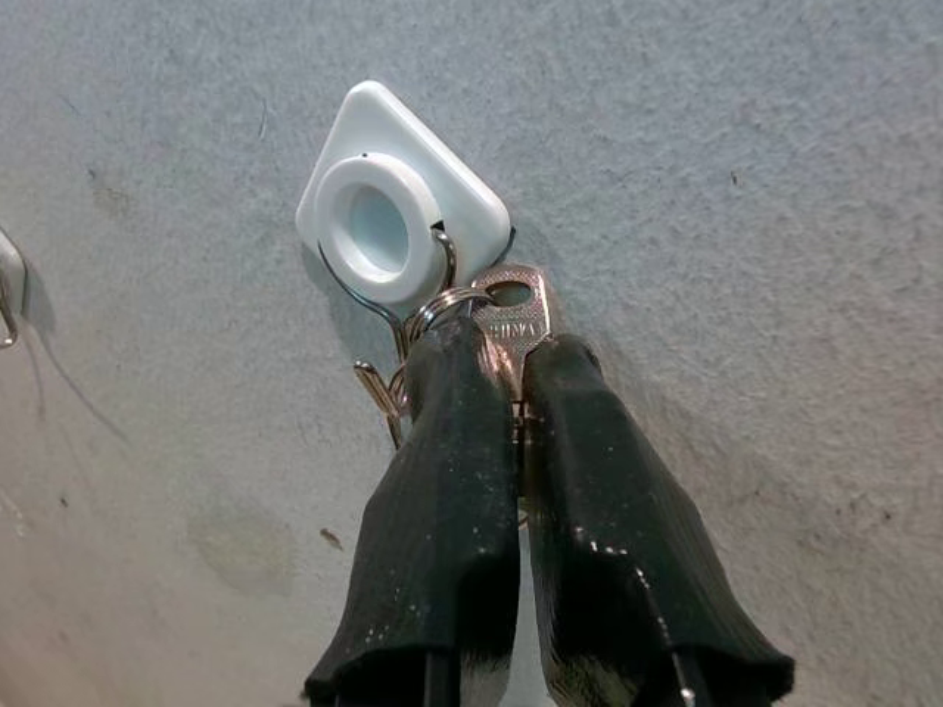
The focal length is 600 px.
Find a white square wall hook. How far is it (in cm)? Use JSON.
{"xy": [388, 180], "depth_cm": 11.6}
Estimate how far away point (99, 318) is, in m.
0.221
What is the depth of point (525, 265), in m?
0.116
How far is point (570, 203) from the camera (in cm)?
10.7
